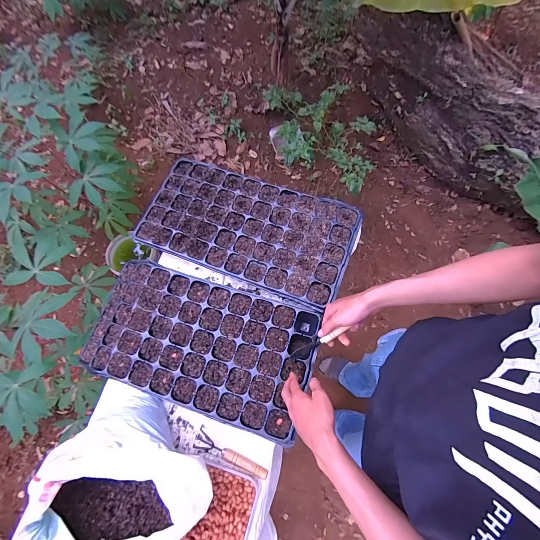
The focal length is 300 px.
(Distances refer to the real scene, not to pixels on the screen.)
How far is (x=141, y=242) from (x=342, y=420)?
996mm

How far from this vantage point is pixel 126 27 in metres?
2.002

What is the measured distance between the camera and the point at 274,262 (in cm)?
70.9

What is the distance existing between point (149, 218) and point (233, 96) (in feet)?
4.577

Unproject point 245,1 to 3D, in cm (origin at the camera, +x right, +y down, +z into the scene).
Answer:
(-16.9, -183.6, 205.1)

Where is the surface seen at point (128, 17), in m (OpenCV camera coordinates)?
(-0.963, -1.712, 2.040)

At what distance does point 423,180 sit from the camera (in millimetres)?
1807

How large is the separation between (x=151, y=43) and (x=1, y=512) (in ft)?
8.446

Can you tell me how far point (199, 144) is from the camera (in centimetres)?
178.2

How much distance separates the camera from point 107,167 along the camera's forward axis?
1.045 m

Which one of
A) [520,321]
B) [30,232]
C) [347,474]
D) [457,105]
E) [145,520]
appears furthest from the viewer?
[457,105]

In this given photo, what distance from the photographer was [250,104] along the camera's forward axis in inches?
70.59

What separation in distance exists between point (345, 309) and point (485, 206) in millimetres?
1650

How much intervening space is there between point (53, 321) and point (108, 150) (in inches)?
28.11

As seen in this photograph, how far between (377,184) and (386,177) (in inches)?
2.79

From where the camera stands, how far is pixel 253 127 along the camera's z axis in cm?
175.0

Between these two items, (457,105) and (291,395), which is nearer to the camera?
(291,395)

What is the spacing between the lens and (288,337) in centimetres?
65.1

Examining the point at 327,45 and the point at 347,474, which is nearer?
the point at 347,474

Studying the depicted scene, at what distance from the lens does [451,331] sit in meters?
0.422

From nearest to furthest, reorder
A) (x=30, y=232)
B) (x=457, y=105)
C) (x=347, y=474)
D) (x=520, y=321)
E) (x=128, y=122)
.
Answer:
(x=520, y=321), (x=347, y=474), (x=30, y=232), (x=457, y=105), (x=128, y=122)

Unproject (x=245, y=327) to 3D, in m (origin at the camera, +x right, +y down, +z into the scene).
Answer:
(-0.055, 0.127, 0.662)

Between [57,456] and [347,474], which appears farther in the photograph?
[57,456]
